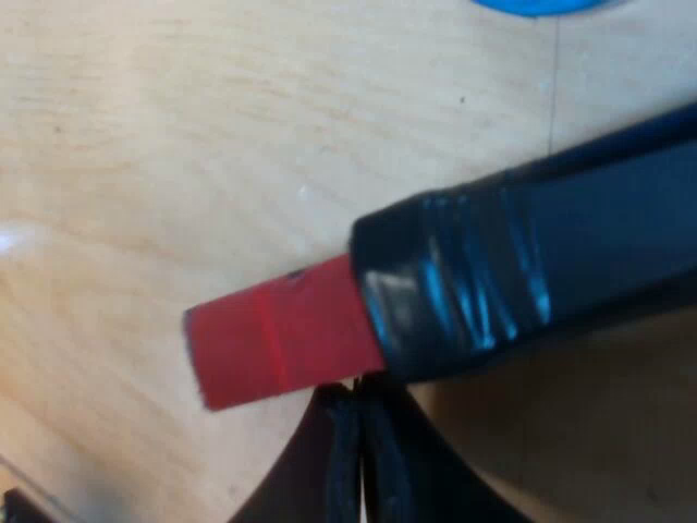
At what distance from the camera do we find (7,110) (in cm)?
22.1

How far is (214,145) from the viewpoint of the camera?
15.7 cm

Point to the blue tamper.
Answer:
(541, 5)

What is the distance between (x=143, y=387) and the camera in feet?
0.643

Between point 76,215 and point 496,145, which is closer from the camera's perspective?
point 496,145

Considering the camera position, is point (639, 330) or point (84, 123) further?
point (84, 123)

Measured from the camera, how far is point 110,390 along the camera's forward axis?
0.685 feet

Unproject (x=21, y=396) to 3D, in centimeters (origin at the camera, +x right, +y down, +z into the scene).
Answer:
(-12.7, 4.6, 25.3)

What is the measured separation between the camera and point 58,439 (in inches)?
9.41

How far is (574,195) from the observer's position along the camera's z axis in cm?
7.8

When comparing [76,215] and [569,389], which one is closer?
[569,389]

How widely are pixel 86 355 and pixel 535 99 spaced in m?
0.168

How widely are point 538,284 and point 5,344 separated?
0.235 m

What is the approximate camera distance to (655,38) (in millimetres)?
93

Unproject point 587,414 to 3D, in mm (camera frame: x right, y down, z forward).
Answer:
(38, 23, 110)

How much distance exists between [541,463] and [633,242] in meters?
0.057

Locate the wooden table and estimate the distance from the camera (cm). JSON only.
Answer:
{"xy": [163, 131], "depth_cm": 16.8}

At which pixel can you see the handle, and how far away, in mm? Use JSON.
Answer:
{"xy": [545, 245], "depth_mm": 79}

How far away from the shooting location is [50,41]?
0.196 metres
